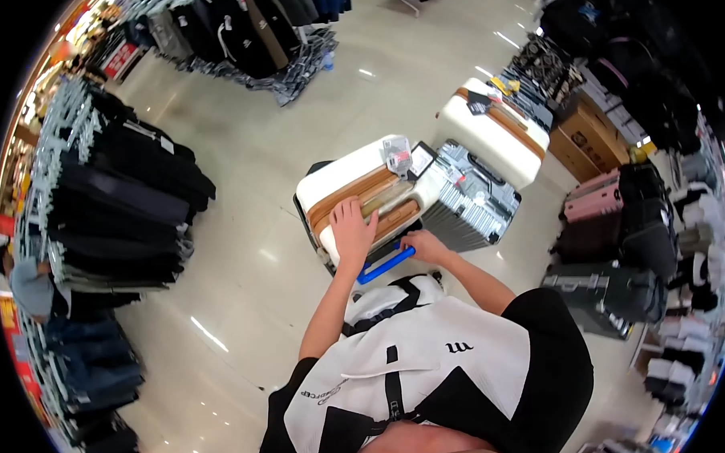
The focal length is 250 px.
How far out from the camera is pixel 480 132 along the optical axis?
0.89 m

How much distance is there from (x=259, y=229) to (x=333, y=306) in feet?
4.55

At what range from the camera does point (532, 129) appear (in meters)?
0.86

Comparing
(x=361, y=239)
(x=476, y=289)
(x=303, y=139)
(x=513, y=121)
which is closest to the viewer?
(x=476, y=289)

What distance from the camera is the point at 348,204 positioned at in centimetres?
55.9

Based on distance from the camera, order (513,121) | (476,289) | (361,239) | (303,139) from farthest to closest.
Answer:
(303,139) > (513,121) > (361,239) > (476,289)

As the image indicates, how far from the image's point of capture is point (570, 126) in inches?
54.21

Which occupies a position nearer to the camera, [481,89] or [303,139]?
[481,89]

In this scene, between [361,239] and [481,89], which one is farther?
[481,89]

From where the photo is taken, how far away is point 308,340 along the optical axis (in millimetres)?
428

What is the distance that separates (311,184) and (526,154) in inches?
35.00

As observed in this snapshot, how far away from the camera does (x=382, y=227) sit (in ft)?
1.98

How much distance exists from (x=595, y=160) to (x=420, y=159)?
7.453 feet

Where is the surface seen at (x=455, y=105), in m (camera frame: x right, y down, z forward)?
(0.389, -0.519, 0.903)

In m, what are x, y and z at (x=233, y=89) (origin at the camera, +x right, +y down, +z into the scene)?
(-1.231, -1.319, 1.850)

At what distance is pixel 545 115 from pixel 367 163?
122.9 cm

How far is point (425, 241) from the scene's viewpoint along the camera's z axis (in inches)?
25.71

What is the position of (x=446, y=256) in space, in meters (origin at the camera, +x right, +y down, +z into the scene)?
(0.207, 0.074, 0.583)

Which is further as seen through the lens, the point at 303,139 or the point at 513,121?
the point at 303,139

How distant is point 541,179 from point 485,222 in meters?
1.55

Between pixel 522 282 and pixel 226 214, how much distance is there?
2.44m

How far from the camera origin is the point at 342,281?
499mm

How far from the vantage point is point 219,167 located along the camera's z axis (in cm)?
175.6
